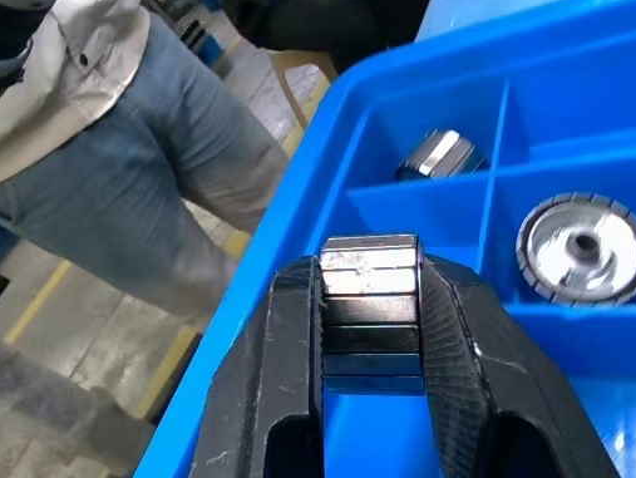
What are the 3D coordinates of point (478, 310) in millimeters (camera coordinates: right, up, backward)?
(24, -11, -74)

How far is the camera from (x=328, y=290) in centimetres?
9.2

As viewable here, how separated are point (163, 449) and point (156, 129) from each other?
0.619 metres

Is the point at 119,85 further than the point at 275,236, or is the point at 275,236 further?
the point at 119,85

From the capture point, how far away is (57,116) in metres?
0.560

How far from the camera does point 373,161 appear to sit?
0.198 metres

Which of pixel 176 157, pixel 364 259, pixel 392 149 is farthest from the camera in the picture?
pixel 176 157

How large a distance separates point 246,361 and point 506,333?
37 millimetres

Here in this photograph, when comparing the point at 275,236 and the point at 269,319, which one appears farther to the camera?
the point at 275,236

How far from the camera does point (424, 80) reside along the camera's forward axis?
0.191 metres

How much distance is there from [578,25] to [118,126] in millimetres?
584

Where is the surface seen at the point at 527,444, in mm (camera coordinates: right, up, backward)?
(26, -25, -61)

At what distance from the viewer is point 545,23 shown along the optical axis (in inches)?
6.36

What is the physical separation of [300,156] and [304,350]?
127 millimetres

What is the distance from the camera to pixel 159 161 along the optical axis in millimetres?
699

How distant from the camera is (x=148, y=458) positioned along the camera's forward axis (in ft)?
0.429

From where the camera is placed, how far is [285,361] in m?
0.067

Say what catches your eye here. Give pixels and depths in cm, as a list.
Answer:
- metal roller (369, 296): 9.1 cm
